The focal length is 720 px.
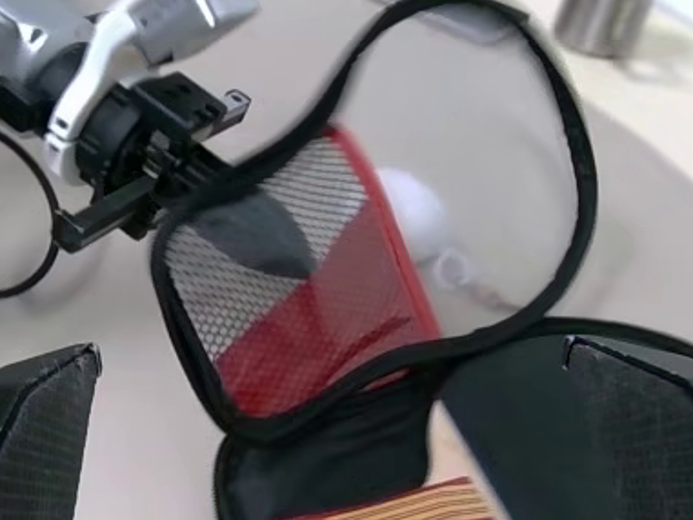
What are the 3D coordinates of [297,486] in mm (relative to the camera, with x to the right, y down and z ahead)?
(-21, 95, 297)

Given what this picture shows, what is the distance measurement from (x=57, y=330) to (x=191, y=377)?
12.9cm

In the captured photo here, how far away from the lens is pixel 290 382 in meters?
0.285

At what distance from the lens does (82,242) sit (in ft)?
0.894

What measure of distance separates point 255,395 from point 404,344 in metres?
0.081

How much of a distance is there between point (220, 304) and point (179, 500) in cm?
9.5

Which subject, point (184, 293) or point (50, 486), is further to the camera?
point (184, 293)

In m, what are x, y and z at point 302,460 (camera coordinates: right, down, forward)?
(-0.019, 0.087, 0.305)

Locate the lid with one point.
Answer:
(310,257)

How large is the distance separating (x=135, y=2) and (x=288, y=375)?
0.527 ft

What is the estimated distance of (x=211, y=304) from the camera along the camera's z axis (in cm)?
26.5

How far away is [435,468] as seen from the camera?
0.313m

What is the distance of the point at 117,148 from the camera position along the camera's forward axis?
0.286 metres

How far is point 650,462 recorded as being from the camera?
88 mm

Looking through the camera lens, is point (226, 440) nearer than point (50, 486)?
No

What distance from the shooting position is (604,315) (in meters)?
0.407

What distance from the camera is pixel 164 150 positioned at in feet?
0.959
